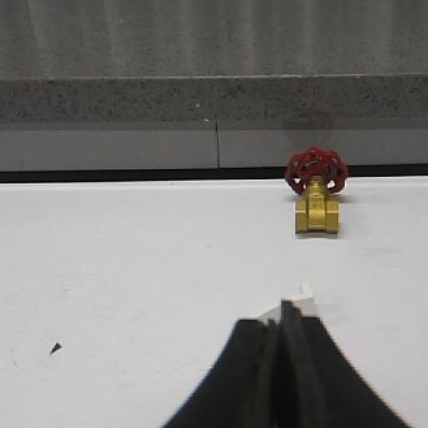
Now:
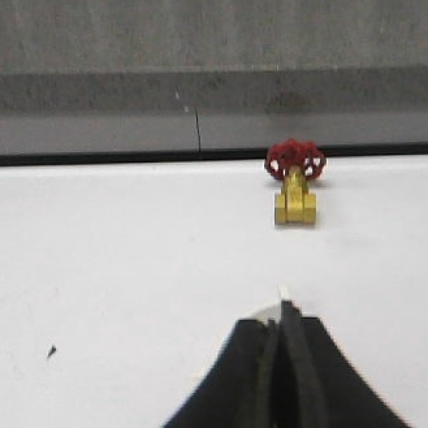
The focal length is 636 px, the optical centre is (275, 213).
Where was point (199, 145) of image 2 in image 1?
[219, 161]
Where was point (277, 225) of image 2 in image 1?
[298, 234]
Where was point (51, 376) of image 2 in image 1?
[53, 372]
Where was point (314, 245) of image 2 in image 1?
[336, 253]
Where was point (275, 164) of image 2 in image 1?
[296, 177]
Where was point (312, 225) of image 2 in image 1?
[335, 235]
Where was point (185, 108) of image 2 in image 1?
[205, 120]
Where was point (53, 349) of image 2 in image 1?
[58, 346]
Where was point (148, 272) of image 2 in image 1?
[162, 275]
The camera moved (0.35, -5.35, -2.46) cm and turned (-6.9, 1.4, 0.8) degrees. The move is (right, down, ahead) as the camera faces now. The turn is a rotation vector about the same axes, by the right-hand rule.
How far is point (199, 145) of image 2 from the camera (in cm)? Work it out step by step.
Match in image 1: (219, 161)
Lens distortion: small
Without the rotation = (219, 161) rotated by (6.9, -1.4, -0.8) degrees = (201, 83)
Shift in y = 83 − 145 = -62 px
Pixels from centre = 83 − 213 = -130 px
Depth = (focal length × move down − pixels from centre × move ahead) / shift = (636 × (-5.35) − (-130) × (-2.46)) / (-62) = (-3402.6 − 319.8) / (-62) = -3722.4 / (-62) = 60.0 cm
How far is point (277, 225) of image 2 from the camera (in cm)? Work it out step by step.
Match in image 1: (298, 234)
Lens distortion: small
Without the rotation = (298, 234) rotated by (6.9, -1.4, -0.8) degrees = (282, 157)
Shift in y = 157 − 225 = -68 px
Pixels from centre = 157 − 213 = -56 px
Depth = (focal length × move down − pixels from centre × move ahead) / shift = (636 × (-5.35) − (-56) × (-2.46)) / (-68) = (-3402.6 − 137.76) / (-68) = -3540.36 / (-68) = 52.1 cm
